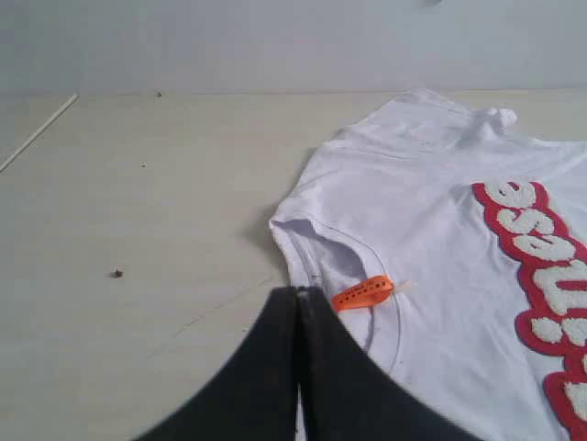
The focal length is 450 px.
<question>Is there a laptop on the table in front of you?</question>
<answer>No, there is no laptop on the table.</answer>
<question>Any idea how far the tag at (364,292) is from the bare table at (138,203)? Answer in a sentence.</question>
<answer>The 3D distance between the tag at (364,292) and the bare table at (138,203) comes to 9.2 inches.</answer>
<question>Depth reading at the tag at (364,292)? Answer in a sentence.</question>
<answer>The estimated depth of the tag at (364,292) from the camera is 12.9 inches.</answer>
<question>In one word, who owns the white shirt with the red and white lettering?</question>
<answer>Unknown; the photo can't show who owns it.</answer>
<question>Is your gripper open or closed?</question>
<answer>Your question can be answered only tentatively, as the dark fingers look pressed together, so my gripper appears closed.</answer>
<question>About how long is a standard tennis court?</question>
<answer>A standard tennis court is about 23.8 metres (78 feet) long.</answer>
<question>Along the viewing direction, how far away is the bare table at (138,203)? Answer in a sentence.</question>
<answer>The distance between the lens and the bare table at (138,203) is 17.1 inches.</answer>
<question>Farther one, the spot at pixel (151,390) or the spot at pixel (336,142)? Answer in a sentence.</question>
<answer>For the spot at pixel (151,390) versus the spot at pixel (336,142), the deeper object is the spot at pixel (336,142).</answer>
